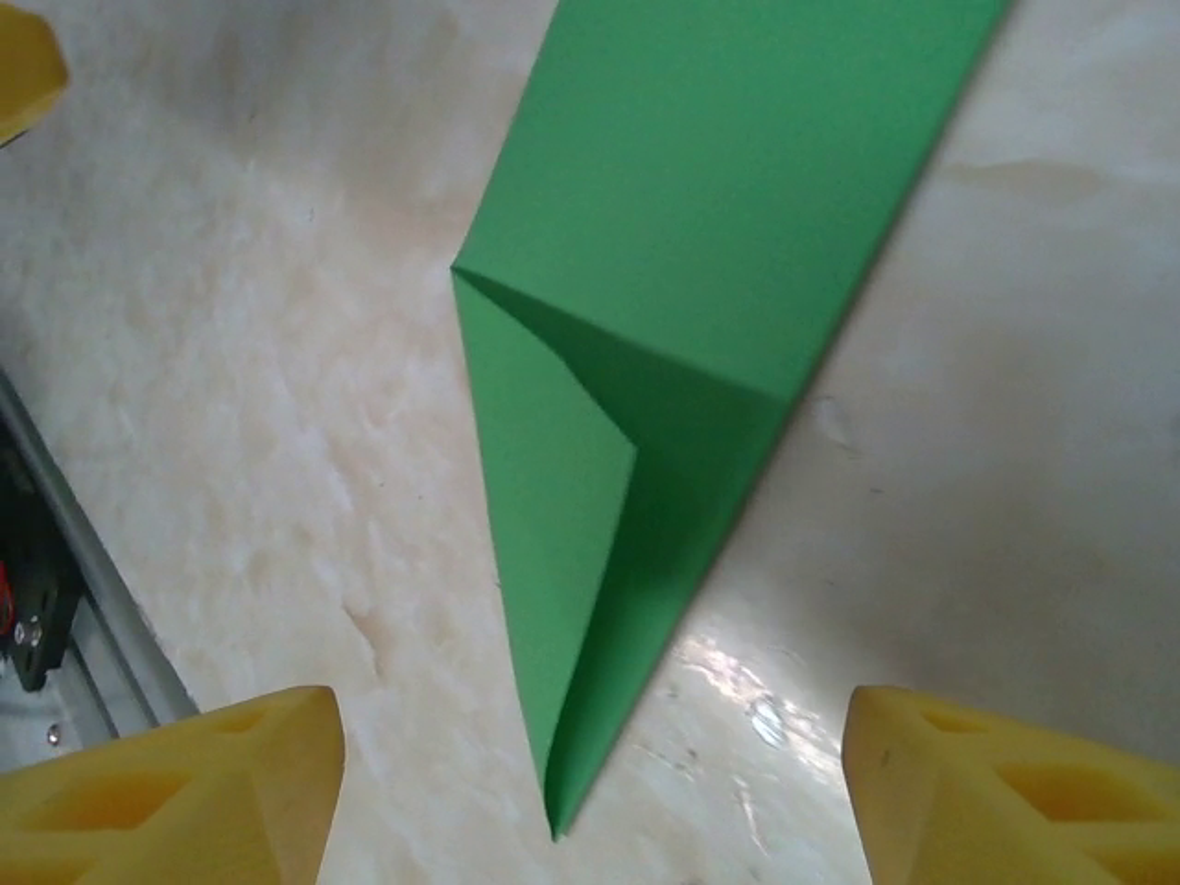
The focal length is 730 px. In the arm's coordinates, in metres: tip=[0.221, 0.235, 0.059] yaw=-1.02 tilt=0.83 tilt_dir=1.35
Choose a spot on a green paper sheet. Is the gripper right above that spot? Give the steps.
Green paper sheet: pixel (710, 157)
Where the gripper would land: (758, 664)
Offset right in the image ≈ -0.006 m
Offset up in the image ≈ 0.096 m
Image right, in the arm's axes = (cos(yaw), sin(yaw)) = (cos(-1.02), sin(-1.02)) = (0.523, -0.852)
Image up, in the arm's axes = (-sin(yaw), cos(yaw)) = (0.852, 0.523)
Move = offset right × image right + offset up × image up = -0.006 × (0.523, -0.852) + 0.096 × (0.852, 0.523) = (0.079, 0.055) m
New position = tip + move = (0.221, 0.235) + (0.079, 0.055) = (0.300, 0.290) m
Distance to move = √(0.079² + 0.055²) = 0.096 m
Lined up (within 0.02 m)? 0.096 ≥ 0.02, so no
